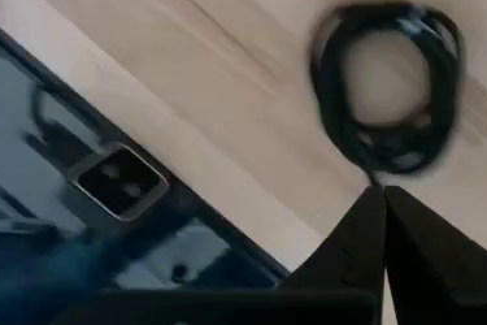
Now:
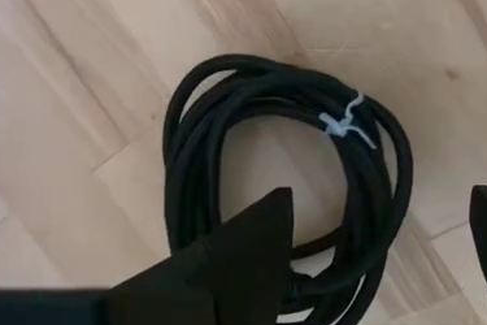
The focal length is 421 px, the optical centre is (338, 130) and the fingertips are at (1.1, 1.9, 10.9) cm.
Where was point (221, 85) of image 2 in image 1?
[337, 29]
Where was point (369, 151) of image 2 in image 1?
[436, 39]
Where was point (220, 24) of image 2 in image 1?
out of view
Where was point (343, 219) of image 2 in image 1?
[426, 88]
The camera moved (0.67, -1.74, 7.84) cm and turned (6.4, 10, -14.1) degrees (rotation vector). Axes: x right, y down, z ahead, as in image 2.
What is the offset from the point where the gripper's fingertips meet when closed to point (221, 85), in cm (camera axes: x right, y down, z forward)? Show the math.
Match in image 1: (337, 29)
Lens distortion: small
With the camera's turn undone = (337, 29) rotated by (-6.4, -10, 14.1) degrees = (283, 70)
Parallax in x = 283 − 221 = 62 px
Pixels from centre = 283 − 338 = -55 px
Depth = (focal length × move right − pixels from centre × move ahead) / parallax = (421 × 0.67 − (-55) × 7.84) / 62 = (282.07 − (-431.2)) / 62 = 713.27 / 62 = 11.5 cm
Right of the camera = (x − centre x) × depth / focal length = (221 − 338) × 11.5 / 421 = -3.2 cm
Down from the camera = (y − centre y) × depth / focal length = (85 − 130) × 11.5 / 421 = -1.2 cm
From the fingertips = (right, down, depth) − fingertips = (-3.2, -1.2, 11.5) − (1.1, 1.9, 10.9) = (-4.3, -3.1, 0.6) cm
Between the fingers? no
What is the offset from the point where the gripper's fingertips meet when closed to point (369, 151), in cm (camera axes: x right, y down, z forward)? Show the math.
Match in image 1: (436, 39)
Lens distortion: small
With the camera's turn undone = (436, 39) rotated by (-6.4, -10, 14.1) degrees = (373, 105)
Parallax in y = 105 − 151 = -46 px
Pixels from centre = 105 − 130 = -25 px
Depth = (focal length × move down − pixels from centre × move ahead) / parallax = (421 × (-1.74) − (-25) × 7.84) / (-46) = (-732.54 − (-196)) / (-46) = -536.54 / (-46) = 11.7 cm
Right of the camera = (x − centre x) × depth / focal length = (369 − 338) × 11.7 / 421 = 0.9 cm
Down from the camera = (y − centre y) × depth / focal length = (151 − 130) × 11.7 / 421 = 0.6 cm
From the fingertips = (right, down, depth) − fingertips = (0.9, 0.6, 11.7) − (1.1, 1.9, 10.9) = (-0.2, -1.3, 0.8) cm
Between the fingers? maybe
